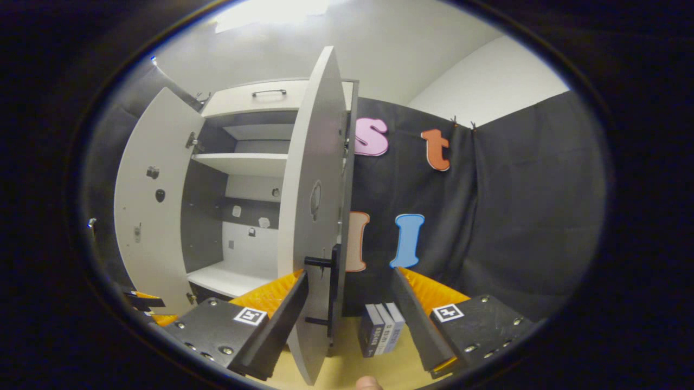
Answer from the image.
Looking at this photo, what's the depth of point <272, 205>? Tell me briefly. That's 67.4 cm.
How far back from the lens is point <435, 142>? Tell me briefly. Point <435, 142> sits about 85.1 cm away.
Depth to point <389, 129>, please. Tell me briefly. Estimated at 84.1 cm.
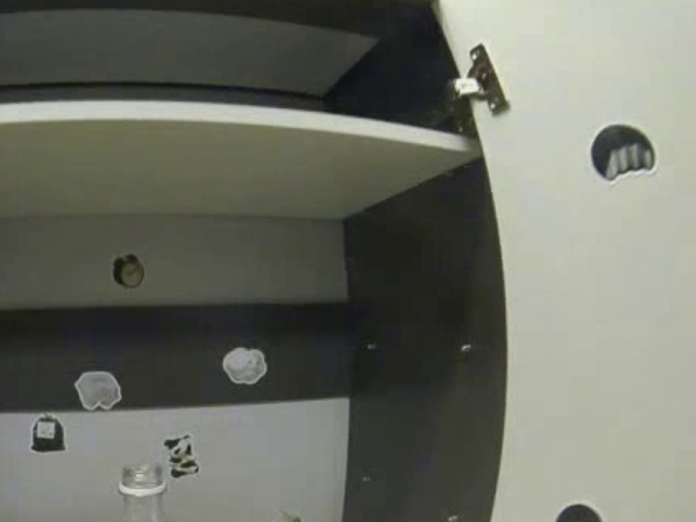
Looking at this photo, what's the depth of point <279, 263>? Tell me briefly. That's 56.0 cm.
How far back from the lens is point <544, 189>? Tell me briefly. Point <544, 189> sits about 32.8 cm away.
Depth to point <250, 194>, please. Tell me briefly. Estimated at 47.7 cm.
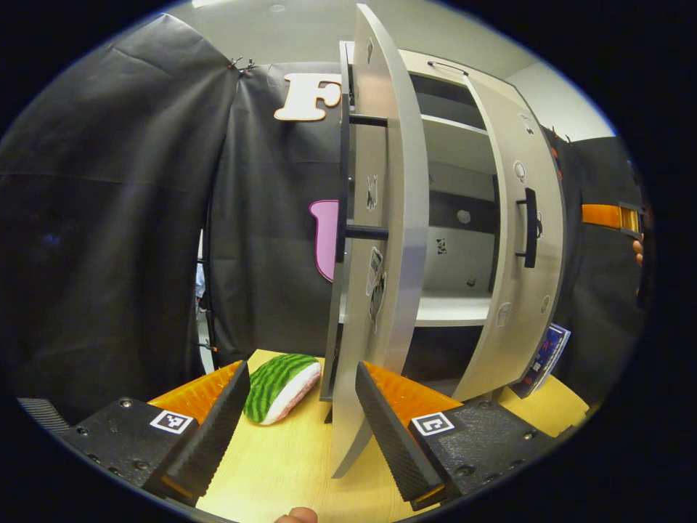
Looking at this photo, what's the depth of point <430, 216>? Tell me briefly. That's 63.0 cm.
How far back from the lens is point <179, 173>? Tell me briefly. Point <179, 173> sits about 41.3 cm away.
Depth to point <438, 184>, please. Tell me briefly. Estimated at 61.8 cm.
